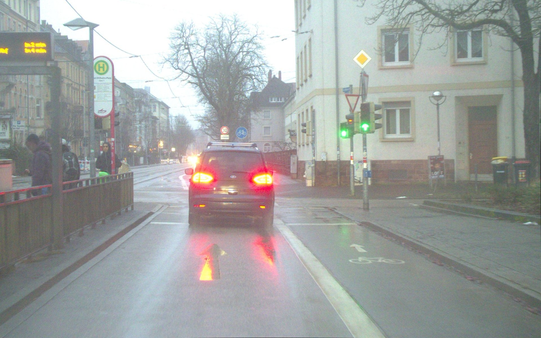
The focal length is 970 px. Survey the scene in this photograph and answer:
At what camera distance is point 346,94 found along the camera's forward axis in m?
40.7

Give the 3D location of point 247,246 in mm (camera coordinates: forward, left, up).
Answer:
(16294, 351, -1347)

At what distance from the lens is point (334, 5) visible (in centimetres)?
4081

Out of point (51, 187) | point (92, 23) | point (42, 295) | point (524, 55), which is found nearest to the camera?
point (42, 295)

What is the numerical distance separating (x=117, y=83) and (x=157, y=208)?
590cm

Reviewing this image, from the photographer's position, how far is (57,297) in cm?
1026

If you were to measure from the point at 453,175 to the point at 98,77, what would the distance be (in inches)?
822

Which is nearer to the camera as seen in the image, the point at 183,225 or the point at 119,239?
the point at 119,239

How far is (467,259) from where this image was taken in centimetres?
1331

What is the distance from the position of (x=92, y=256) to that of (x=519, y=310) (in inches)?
256

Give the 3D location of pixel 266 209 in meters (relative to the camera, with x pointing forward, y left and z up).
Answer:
(19.78, 0.05, -0.90)

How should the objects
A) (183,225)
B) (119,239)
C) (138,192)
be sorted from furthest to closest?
(138,192) > (183,225) > (119,239)

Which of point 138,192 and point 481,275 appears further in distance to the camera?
point 138,192

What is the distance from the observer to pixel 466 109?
39010 mm

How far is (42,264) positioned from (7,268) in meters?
1.59

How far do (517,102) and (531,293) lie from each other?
29099 millimetres

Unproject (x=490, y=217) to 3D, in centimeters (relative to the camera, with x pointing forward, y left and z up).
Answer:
(2089, -480, -112)

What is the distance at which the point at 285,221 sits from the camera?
1983 centimetres

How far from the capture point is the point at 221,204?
64.8 feet

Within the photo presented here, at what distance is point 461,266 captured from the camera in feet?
43.6

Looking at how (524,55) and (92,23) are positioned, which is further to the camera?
(524,55)

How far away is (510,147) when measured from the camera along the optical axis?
3842 centimetres

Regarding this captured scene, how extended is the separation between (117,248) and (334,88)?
26.2m
